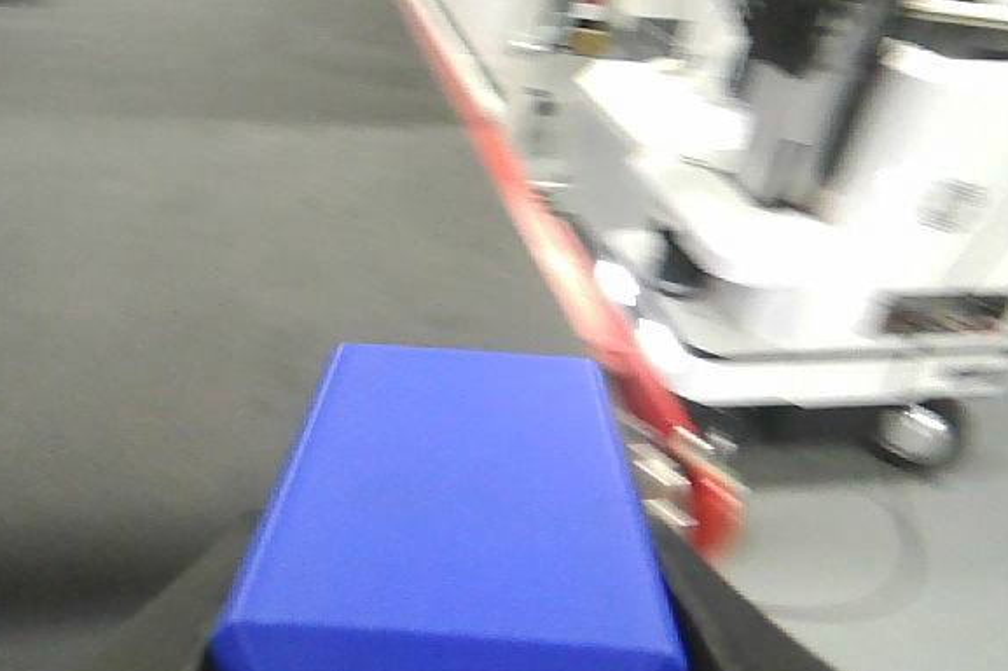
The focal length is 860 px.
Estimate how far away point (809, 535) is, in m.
1.70
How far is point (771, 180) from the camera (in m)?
1.60
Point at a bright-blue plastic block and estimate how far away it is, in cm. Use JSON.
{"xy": [446, 633], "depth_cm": 8.1}
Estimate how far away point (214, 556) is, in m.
0.10
